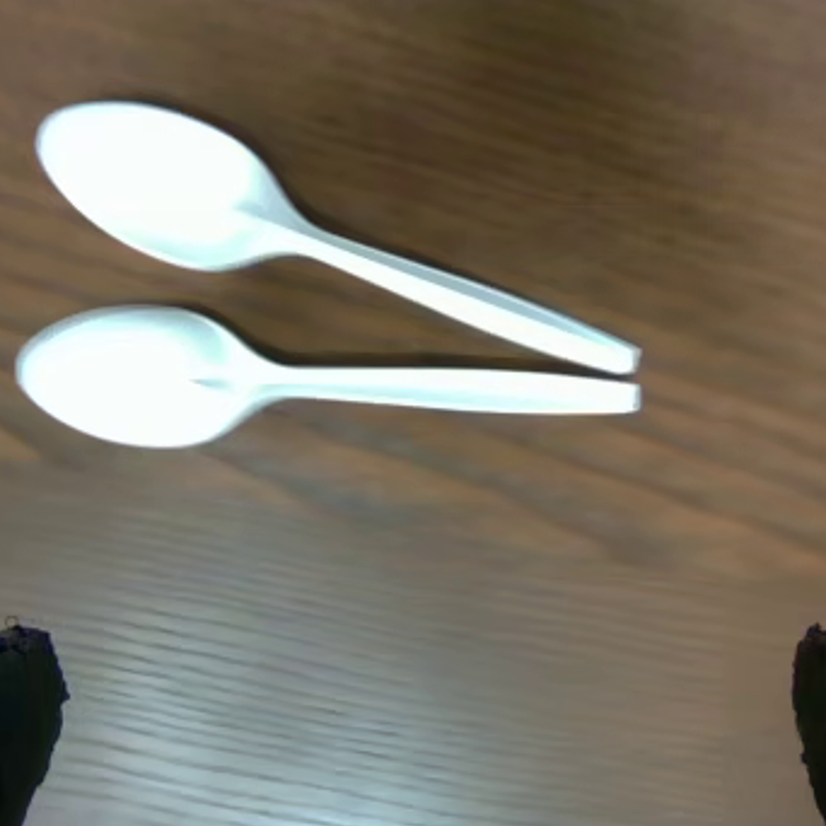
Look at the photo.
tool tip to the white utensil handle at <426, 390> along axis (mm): 131
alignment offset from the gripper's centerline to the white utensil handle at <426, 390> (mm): 3 to the right, 25 down
